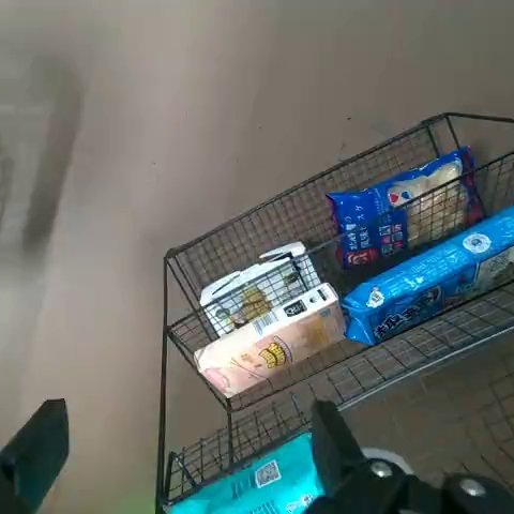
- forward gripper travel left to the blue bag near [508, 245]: 9.1in.
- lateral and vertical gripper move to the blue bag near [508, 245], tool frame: Right: 10.9in, up: 1.6in.
